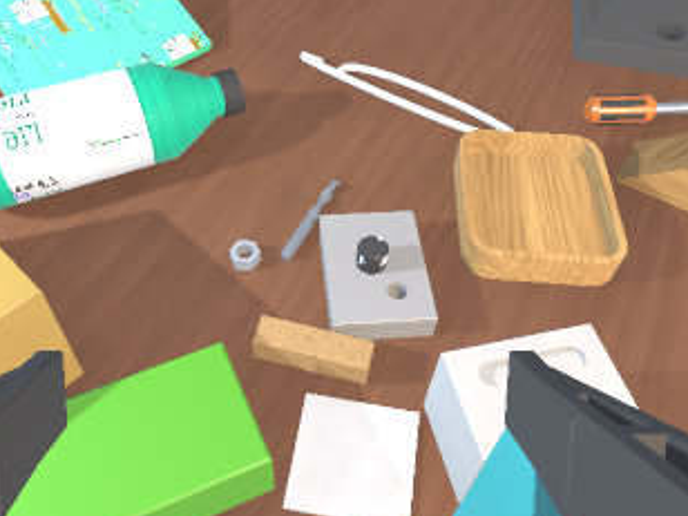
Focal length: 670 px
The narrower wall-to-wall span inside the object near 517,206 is 8.4 cm.
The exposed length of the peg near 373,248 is 1.3 cm.
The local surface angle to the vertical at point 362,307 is 90 degrees.
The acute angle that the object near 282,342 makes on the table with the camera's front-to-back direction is 81 degrees.
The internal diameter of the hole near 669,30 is 2.7 cm.
